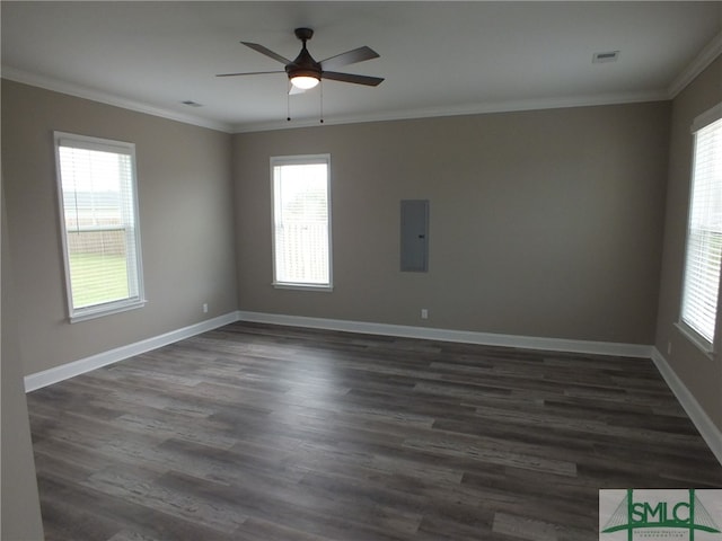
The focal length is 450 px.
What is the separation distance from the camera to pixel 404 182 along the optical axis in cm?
558

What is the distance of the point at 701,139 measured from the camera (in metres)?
3.67

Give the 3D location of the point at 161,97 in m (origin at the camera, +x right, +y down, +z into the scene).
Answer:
(-2.08, -1.81, 4.73)

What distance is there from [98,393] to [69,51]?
281 cm

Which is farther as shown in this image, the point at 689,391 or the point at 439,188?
the point at 439,188

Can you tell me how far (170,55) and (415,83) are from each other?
2132 mm

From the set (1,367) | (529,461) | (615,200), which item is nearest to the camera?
(1,367)

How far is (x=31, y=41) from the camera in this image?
3.16 m

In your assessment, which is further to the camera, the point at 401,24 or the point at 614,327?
the point at 614,327

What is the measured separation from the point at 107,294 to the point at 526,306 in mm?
4620

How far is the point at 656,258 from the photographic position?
4.75m

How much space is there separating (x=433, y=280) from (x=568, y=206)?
172 cm

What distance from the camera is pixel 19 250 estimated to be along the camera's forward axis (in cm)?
394

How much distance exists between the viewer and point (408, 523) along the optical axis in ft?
7.64

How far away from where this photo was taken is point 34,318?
4.08m

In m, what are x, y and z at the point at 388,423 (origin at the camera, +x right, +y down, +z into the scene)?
(0.21, 1.16, 3.44)

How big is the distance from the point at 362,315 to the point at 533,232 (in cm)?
235

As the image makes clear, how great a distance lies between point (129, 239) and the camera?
4.99 metres

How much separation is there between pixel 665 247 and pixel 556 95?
1913mm

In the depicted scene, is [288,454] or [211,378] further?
[211,378]

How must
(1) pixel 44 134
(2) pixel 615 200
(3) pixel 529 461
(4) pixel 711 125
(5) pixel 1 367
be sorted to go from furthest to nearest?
(2) pixel 615 200, (1) pixel 44 134, (4) pixel 711 125, (3) pixel 529 461, (5) pixel 1 367

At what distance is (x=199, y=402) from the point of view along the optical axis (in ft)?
12.6

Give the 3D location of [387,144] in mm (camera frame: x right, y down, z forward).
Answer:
(328, -1556, 5605)
